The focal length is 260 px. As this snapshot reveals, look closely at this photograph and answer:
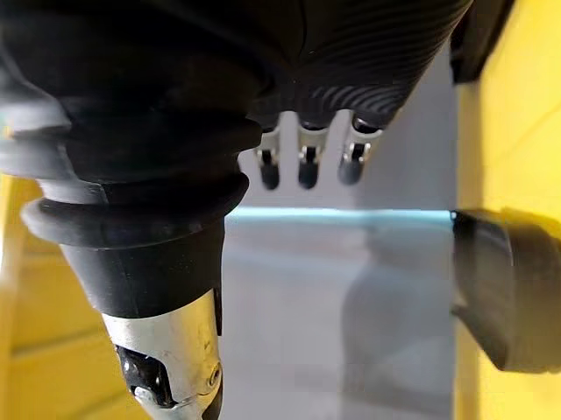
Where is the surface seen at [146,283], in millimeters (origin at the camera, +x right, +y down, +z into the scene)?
(-34, 17, 70)

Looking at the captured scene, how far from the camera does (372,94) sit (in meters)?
0.08

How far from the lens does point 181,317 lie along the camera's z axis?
79mm

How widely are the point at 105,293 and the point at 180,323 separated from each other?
0.02m

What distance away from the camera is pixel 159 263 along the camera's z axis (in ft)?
0.22

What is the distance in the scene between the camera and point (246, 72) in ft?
0.18

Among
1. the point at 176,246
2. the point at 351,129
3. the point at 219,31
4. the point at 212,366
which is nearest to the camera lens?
the point at 219,31

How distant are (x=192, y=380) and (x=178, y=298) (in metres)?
0.04

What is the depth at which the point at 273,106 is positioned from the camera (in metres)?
0.09

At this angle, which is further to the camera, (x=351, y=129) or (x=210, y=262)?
(x=351, y=129)

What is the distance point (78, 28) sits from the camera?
3.6cm

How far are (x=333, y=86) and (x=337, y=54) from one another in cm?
1.3

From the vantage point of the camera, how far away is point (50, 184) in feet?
0.17

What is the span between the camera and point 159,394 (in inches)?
3.47

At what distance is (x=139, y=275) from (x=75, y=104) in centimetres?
4.2

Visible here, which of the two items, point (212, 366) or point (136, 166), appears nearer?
point (136, 166)

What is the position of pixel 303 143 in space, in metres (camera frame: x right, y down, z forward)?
(0.018, -0.046, 0.158)

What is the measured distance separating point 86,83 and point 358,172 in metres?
0.16

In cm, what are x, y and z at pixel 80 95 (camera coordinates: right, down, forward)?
(-3.2, -2.0, 4.3)

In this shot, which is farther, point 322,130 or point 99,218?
point 322,130

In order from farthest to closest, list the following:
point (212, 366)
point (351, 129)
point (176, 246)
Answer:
point (351, 129) → point (212, 366) → point (176, 246)

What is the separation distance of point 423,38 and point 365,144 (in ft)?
0.26

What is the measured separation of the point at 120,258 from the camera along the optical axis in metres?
0.07
